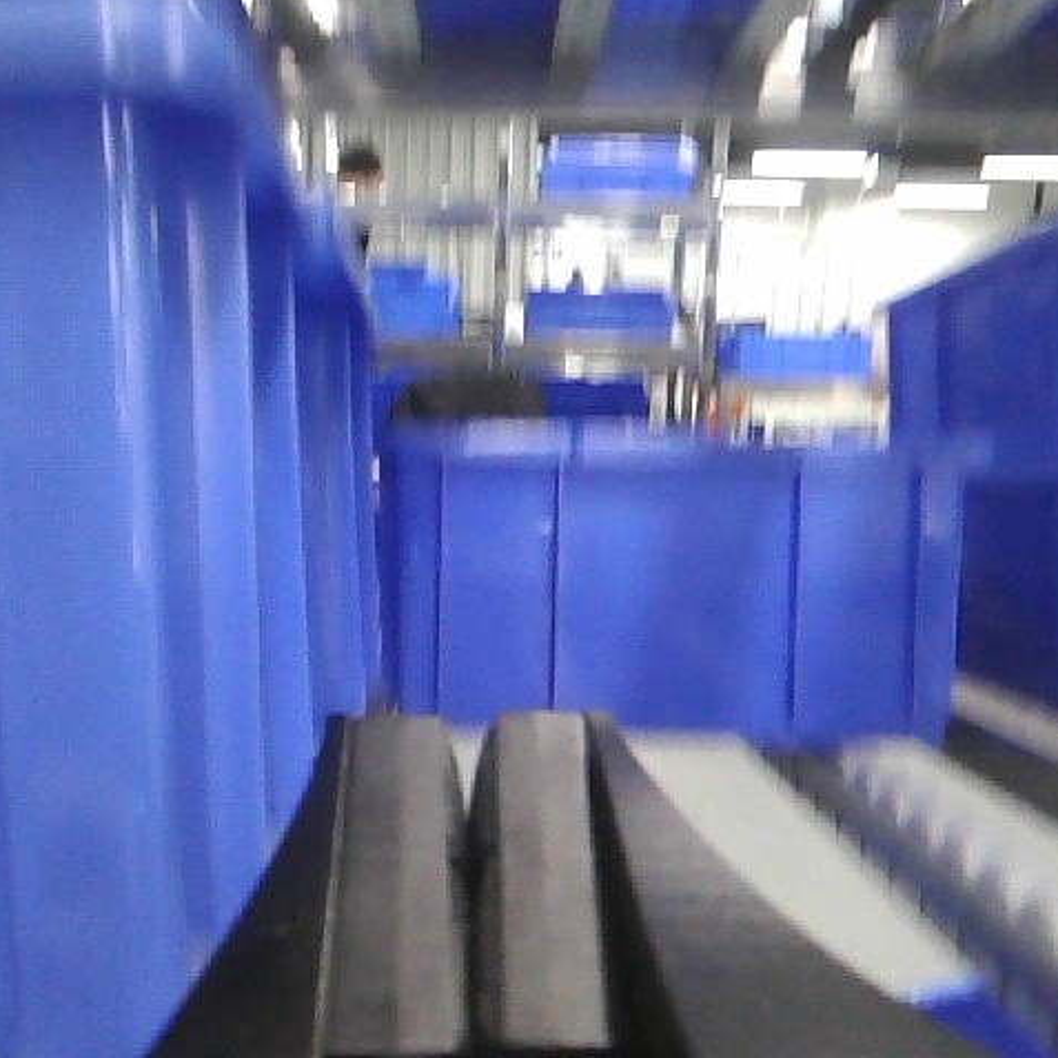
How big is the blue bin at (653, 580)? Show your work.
Real span ≈ 30.2 cm
Edges: (394, 562), (954, 602)
Apparent span = sqrt((954 - 394)^2 + (602 - 562)^2) = 561 px
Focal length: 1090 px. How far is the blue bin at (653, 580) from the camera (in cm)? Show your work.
Distance = focal length * real span / apparent span = 1090 * 30.2 / 561 = 58.7 cm
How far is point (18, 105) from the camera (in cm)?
17.6
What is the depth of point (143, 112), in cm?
18.0
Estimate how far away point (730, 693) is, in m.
0.59
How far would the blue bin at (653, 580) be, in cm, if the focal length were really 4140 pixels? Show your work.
Distance = focal length * real span / apparent span = 4140 * 30.2 / 561 = 222.9 cm
